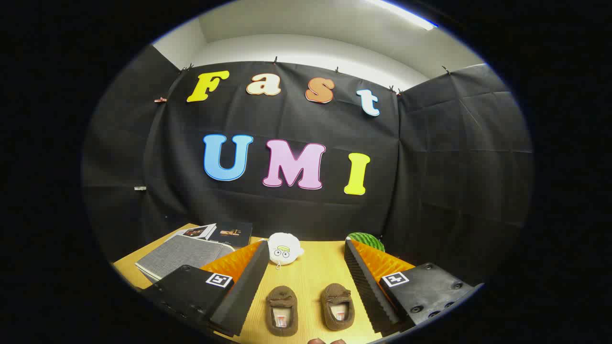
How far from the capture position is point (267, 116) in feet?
2.86

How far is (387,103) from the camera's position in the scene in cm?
104.4

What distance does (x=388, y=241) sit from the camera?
1012mm

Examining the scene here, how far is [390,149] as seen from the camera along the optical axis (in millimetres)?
1056

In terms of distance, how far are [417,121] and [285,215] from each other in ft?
4.00

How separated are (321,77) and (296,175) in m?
0.85

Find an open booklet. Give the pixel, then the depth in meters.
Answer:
(225, 233), 0.559 meters

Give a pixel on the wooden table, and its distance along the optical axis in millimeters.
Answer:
(311, 267), 548 millimeters

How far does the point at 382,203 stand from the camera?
1063mm

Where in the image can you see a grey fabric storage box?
[184,254]

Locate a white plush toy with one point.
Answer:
[284, 249]

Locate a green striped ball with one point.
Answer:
(367, 240)

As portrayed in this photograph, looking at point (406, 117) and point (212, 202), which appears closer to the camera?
point (212, 202)

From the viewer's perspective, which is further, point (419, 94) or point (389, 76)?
point (389, 76)

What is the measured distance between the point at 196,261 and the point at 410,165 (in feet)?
4.38

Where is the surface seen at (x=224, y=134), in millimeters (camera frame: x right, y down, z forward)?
(-524, -312, 827)

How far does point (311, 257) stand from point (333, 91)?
1.19m

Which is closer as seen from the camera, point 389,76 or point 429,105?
point 429,105

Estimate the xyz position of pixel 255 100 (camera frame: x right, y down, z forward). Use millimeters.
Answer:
(-351, -575, 845)

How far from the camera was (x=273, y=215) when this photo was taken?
2.988 feet

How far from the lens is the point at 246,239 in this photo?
1.786 feet

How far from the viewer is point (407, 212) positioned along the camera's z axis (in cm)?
94.1
